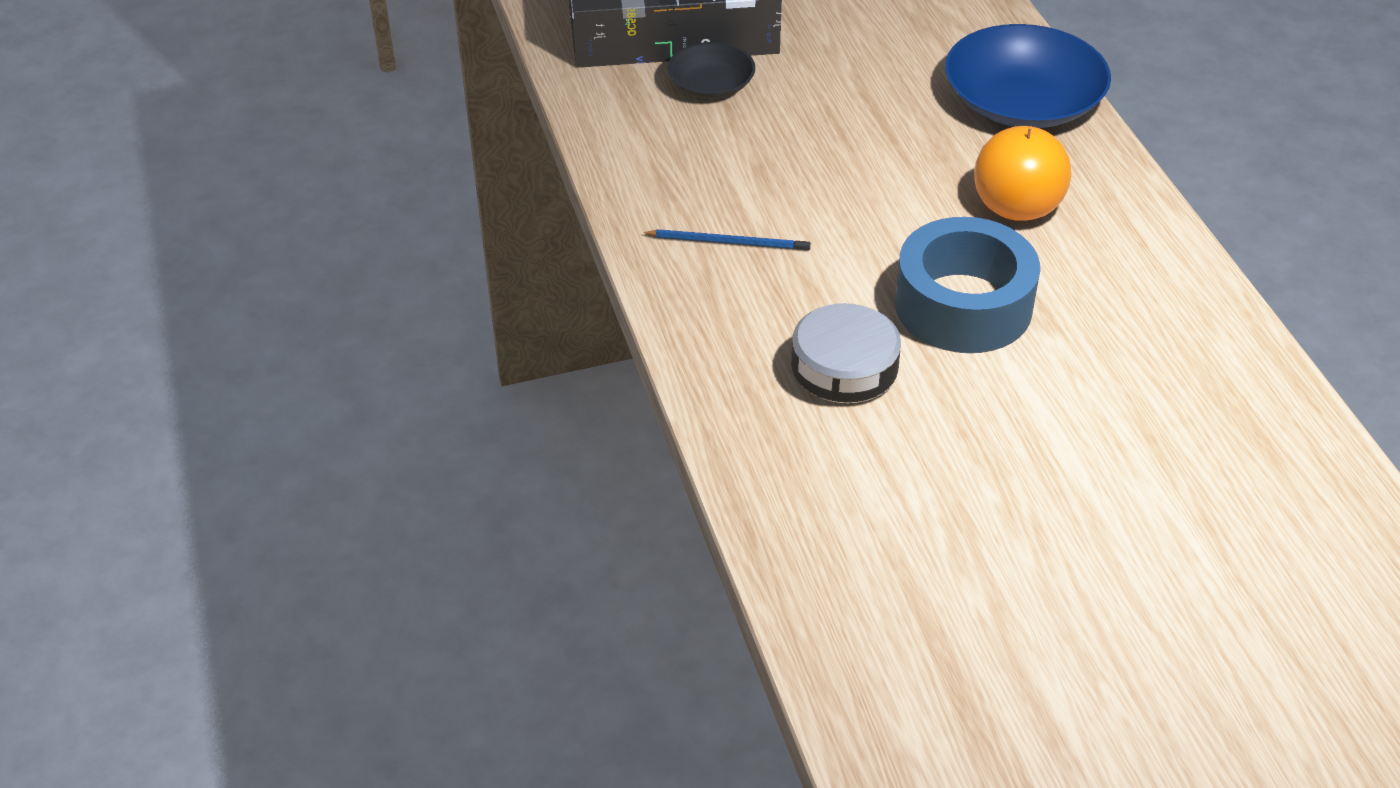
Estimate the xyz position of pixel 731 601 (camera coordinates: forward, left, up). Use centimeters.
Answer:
(125.4, -2.3, -14.9)

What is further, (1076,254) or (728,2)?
(728,2)

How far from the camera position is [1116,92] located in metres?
2.975

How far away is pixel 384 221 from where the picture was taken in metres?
2.743

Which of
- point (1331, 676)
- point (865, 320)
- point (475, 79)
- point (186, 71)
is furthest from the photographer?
point (186, 71)

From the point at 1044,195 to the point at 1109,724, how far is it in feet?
1.633

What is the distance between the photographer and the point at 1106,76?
160.6 centimetres

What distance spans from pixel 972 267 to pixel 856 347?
0.163 m

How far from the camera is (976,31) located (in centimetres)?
165.5

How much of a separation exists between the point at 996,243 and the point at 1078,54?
315 millimetres

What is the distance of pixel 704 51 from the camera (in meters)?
1.668

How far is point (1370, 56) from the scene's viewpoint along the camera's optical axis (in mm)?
3047

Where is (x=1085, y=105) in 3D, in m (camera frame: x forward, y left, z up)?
(1.604, -0.354, 0.265)

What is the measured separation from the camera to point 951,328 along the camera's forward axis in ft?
4.542

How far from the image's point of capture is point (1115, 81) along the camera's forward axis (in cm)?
299.7

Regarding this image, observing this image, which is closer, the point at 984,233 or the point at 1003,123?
the point at 984,233

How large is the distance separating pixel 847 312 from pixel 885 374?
2.58 inches
